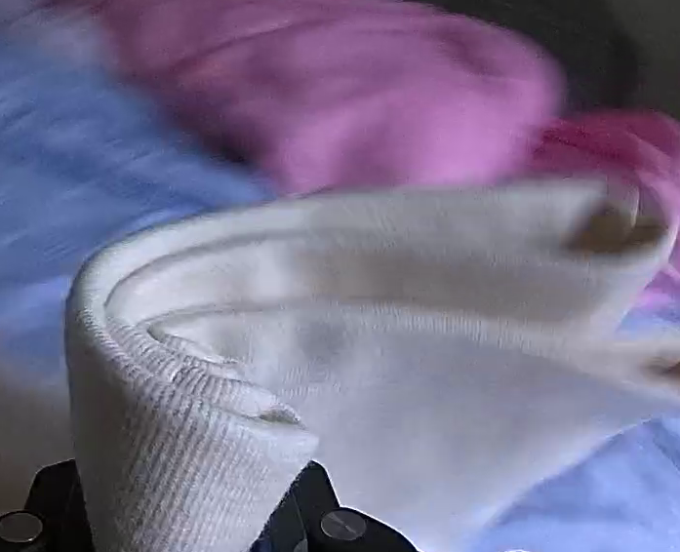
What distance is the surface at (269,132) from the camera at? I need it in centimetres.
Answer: 51.1
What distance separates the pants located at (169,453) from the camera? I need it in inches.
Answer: 2.7
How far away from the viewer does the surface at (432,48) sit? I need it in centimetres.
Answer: 64.4
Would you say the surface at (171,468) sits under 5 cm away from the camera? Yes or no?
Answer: No
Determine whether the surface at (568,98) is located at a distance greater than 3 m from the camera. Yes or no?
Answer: No
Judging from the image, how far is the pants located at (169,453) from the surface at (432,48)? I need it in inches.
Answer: 25.6
